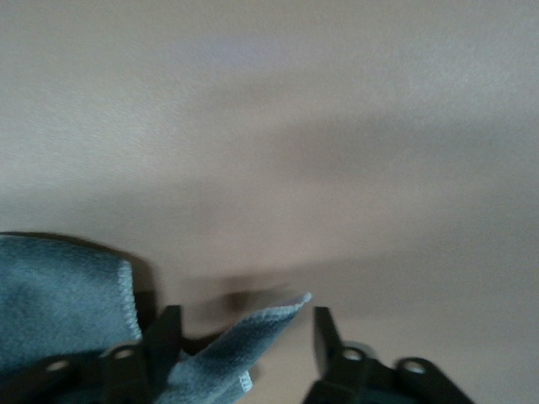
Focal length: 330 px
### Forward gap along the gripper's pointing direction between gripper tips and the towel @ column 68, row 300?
5 millimeters along the approach axis.

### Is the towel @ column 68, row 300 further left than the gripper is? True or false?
True.

